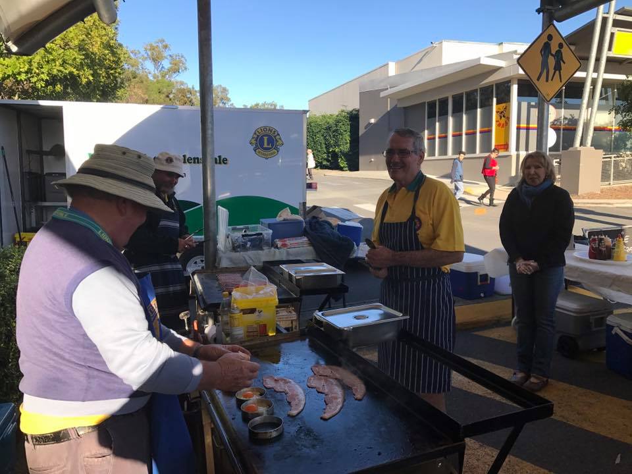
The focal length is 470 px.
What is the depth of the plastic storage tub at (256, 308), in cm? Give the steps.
Endpoints: (253, 285), (252, 338)
Actual size ≈ 30.9 cm
Size in pixels = √((253 − 252)² + (338 − 285)²) = 53 px
Distance = focal length × actual size / size in pixels = 470 × 30.9 / 53 = 274.0 cm
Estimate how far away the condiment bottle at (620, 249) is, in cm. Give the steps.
Endpoints: (620, 233), (619, 261)
Actual size ≈ 26.4 cm
Size in pixels = √((620 − 619)² + (261 − 233)²) = 28 px
Distance = focal length × actual size / size in pixels = 470 × 26.4 / 28 = 443.1 cm
